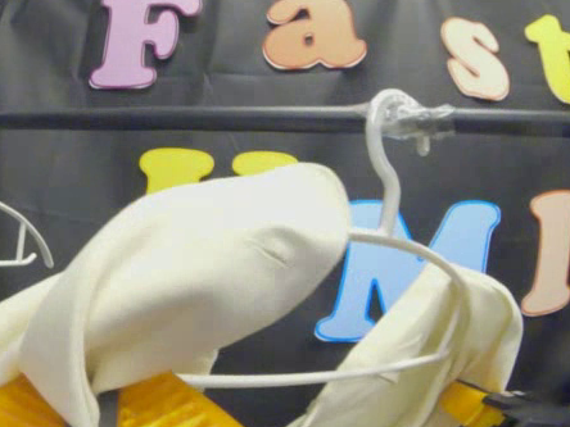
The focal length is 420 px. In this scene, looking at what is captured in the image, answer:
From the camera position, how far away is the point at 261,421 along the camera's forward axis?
2.285 feet

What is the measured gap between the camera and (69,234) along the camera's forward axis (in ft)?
2.611

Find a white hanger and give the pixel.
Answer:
(397, 277)

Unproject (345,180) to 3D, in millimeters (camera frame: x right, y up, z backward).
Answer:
(130, 72, -855)

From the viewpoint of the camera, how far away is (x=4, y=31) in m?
0.893

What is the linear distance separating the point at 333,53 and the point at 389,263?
0.552m

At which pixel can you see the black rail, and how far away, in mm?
(243, 119), 282 mm

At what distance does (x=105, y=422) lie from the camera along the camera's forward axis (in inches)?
3.63

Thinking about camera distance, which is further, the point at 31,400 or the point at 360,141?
the point at 360,141

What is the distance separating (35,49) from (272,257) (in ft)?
3.837

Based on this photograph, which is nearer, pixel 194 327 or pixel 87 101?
pixel 194 327

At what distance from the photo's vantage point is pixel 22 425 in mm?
80

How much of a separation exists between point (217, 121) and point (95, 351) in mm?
219

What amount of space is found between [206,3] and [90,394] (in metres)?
1.098

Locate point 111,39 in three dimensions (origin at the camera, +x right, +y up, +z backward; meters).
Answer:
(-0.434, 0.529, -0.923)

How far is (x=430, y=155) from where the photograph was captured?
2.851 ft

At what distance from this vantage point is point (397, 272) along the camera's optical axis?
78.8 centimetres

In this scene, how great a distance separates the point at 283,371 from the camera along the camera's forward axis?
2.422ft

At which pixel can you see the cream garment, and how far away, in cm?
(193, 277), 11.0 cm

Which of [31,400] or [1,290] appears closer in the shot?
[31,400]
